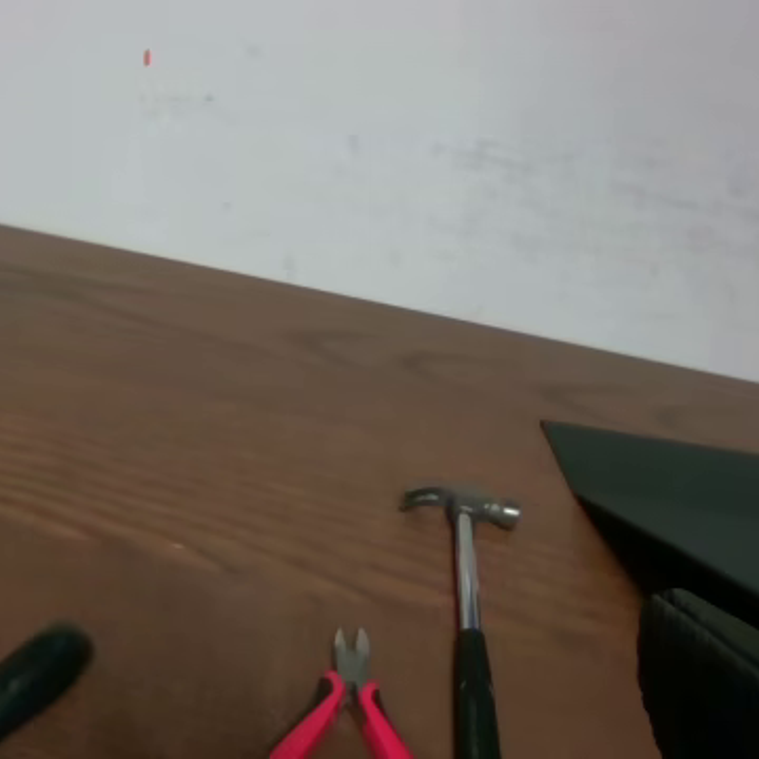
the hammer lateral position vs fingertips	91 mm right
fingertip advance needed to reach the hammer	245 mm
